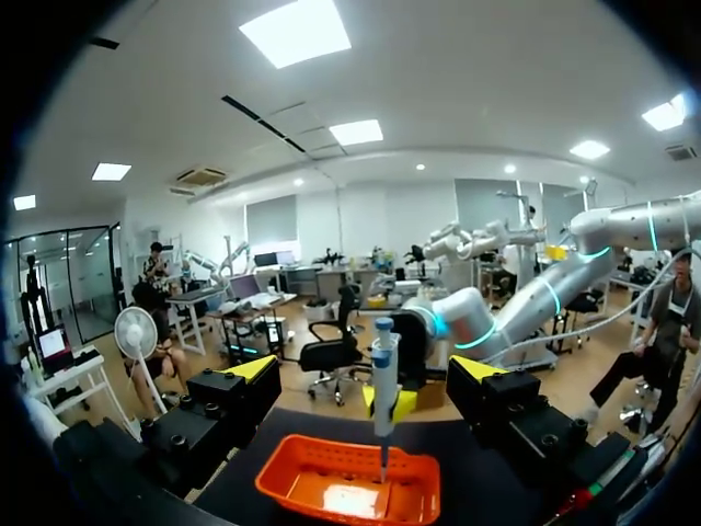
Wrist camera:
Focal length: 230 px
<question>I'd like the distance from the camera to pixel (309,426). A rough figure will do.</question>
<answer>Depth: 49 cm.</answer>
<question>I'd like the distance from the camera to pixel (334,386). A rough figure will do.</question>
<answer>Depth: 188 cm.</answer>
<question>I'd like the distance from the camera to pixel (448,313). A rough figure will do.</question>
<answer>Depth: 44 cm.</answer>
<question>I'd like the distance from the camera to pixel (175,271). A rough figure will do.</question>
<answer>Depth: 352 cm.</answer>
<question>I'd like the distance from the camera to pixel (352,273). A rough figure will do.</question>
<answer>Depth: 406 cm.</answer>
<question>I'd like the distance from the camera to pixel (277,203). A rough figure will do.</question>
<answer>Depth: 528 cm.</answer>
